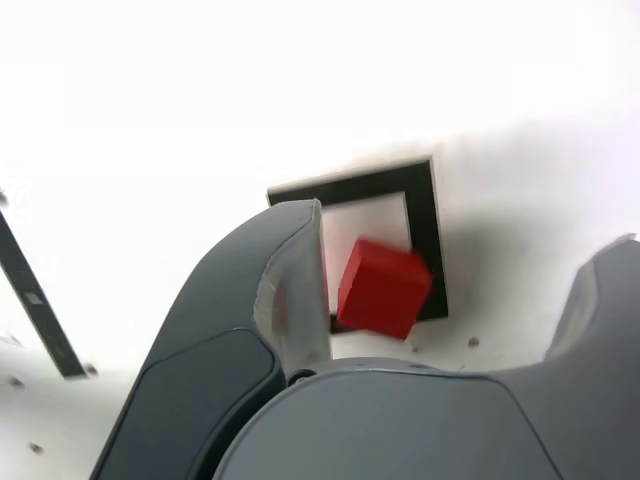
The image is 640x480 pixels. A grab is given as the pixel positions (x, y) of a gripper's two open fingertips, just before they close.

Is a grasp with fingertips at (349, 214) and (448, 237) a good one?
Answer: No

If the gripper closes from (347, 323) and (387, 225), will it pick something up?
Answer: Yes

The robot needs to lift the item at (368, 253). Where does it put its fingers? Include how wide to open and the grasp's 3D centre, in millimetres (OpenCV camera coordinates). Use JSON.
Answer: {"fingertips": [[304, 276], [445, 299]], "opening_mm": 89, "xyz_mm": [36, 30, 242]}

